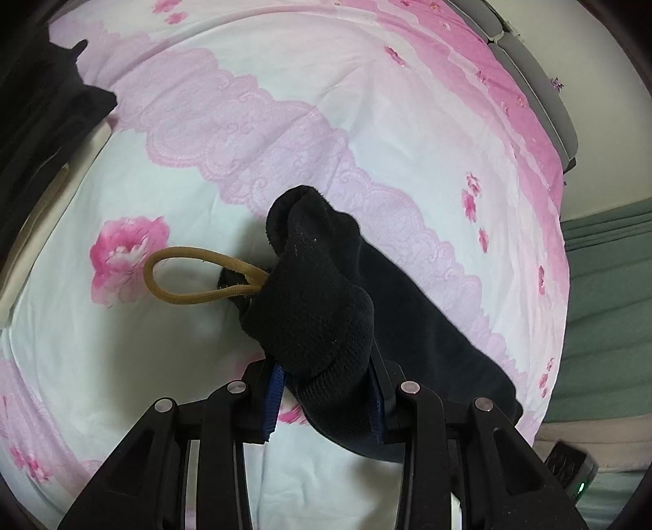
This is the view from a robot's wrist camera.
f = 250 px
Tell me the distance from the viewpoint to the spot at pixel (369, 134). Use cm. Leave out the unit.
23.5
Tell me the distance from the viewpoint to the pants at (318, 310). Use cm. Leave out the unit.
9.5
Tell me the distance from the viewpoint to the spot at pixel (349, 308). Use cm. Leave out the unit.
9.8
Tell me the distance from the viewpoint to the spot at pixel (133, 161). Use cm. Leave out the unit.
14.9
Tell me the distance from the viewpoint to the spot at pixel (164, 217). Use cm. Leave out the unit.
15.6
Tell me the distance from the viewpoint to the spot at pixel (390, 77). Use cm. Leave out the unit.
25.8
